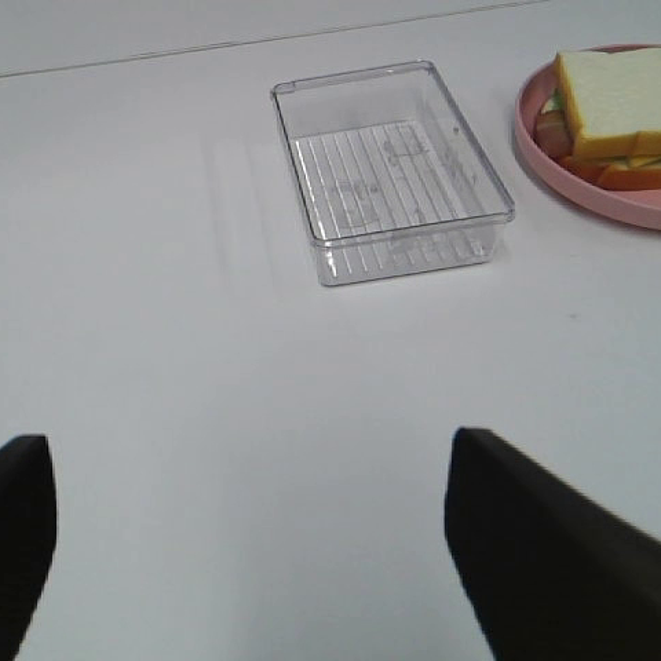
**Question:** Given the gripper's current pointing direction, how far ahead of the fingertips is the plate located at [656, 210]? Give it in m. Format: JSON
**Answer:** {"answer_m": 0.345}

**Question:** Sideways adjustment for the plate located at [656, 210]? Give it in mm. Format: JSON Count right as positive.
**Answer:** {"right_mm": 278}

